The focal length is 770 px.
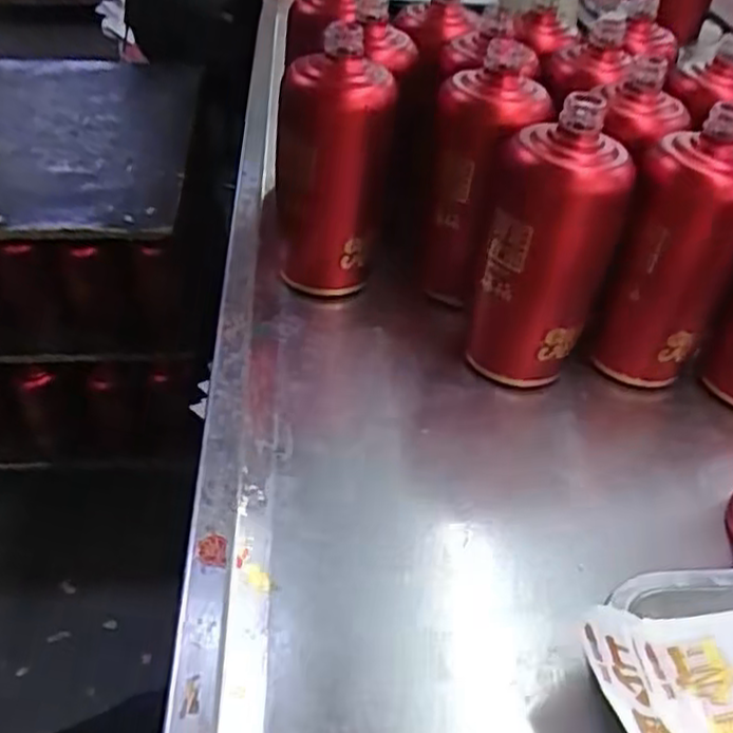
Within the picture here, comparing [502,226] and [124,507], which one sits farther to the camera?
[124,507]

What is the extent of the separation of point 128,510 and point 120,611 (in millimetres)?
150

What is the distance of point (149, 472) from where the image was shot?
1204mm

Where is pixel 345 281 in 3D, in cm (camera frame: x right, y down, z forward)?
(-1.7, -7.0, 62.7)

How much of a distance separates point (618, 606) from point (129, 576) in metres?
0.961

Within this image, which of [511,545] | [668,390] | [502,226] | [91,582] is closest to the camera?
[511,545]

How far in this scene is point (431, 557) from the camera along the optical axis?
0.422 m

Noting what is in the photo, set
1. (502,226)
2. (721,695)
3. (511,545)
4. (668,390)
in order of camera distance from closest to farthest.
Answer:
(721,695), (511,545), (502,226), (668,390)

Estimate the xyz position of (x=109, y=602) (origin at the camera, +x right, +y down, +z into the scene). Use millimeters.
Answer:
(-390, 358, 1162)

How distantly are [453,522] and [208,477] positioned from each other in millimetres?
145

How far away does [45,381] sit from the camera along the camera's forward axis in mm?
1136

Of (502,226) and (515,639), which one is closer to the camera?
(515,639)

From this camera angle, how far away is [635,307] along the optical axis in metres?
0.532

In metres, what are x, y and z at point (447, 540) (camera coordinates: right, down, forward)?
(0.046, 0.098, 0.433)

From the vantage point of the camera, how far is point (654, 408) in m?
0.562

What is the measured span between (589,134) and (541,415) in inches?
7.42

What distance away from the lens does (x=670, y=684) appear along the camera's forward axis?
0.367 meters

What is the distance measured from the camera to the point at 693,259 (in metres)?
0.509

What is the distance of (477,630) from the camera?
389 mm

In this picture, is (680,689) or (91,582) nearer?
(680,689)

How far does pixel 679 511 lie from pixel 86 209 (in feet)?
2.821

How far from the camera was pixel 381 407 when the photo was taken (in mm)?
519

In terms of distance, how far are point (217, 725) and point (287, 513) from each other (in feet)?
0.419
